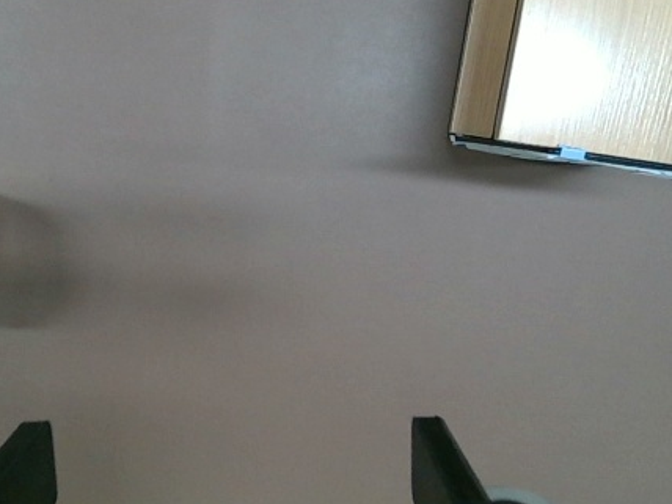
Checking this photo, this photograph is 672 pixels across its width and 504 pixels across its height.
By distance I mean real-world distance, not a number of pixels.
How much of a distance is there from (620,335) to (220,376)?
0.434m

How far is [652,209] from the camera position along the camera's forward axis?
659 mm

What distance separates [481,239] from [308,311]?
0.197m

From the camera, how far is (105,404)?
0.665 meters

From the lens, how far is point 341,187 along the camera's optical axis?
63.1 cm

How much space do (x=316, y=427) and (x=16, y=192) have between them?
414mm

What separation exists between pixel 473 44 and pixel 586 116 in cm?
15.8

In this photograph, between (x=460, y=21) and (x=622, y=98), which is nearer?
(x=622, y=98)

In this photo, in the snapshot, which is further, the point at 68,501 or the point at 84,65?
the point at 68,501

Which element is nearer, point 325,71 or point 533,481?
point 325,71

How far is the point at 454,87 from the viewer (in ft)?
2.023

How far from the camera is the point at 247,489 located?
2.289 ft

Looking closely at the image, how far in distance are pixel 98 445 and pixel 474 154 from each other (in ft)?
1.711

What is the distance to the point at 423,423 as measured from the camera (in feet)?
0.473

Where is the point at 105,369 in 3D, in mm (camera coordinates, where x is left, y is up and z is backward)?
(254, -130, -657)

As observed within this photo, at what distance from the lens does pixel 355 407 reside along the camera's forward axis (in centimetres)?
68.4

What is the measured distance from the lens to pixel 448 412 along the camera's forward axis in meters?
0.692

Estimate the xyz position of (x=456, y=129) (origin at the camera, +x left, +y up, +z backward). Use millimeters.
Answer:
(-119, 123, -612)

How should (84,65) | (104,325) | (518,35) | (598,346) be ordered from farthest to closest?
(598,346), (104,325), (84,65), (518,35)

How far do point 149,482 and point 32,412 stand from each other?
0.508 ft

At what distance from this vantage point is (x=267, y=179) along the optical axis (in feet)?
2.046

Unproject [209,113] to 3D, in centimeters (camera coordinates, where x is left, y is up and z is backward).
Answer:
(13.0, 14.2, -60.5)

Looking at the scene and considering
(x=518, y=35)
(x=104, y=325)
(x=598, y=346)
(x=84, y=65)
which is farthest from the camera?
(x=598, y=346)
